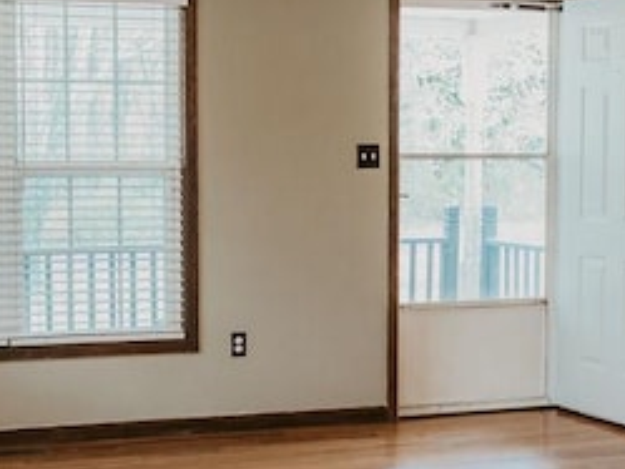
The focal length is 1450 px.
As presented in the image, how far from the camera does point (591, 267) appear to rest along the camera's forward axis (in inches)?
269

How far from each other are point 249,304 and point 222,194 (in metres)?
0.52

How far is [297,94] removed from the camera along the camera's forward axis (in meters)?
6.63

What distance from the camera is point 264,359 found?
21.9ft

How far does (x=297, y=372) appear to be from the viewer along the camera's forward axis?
672 cm

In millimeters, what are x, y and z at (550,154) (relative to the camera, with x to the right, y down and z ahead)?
(1174, -396, 7076)

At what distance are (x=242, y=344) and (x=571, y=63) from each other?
6.76ft

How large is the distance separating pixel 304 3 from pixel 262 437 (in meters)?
1.97

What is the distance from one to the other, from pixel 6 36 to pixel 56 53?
0.75 feet

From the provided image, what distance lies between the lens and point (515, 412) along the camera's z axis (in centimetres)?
702

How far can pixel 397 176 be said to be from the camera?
680 centimetres

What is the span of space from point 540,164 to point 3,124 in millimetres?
2586

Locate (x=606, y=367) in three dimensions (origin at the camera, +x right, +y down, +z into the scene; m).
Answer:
(1.39, 0.63, 6.76)

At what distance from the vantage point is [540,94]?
23.3ft

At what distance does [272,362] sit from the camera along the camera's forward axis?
668 cm

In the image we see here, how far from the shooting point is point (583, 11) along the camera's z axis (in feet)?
22.1

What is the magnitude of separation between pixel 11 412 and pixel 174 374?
0.73m

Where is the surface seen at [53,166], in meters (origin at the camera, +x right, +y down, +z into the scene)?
(-1.12, -0.29, 6.35)
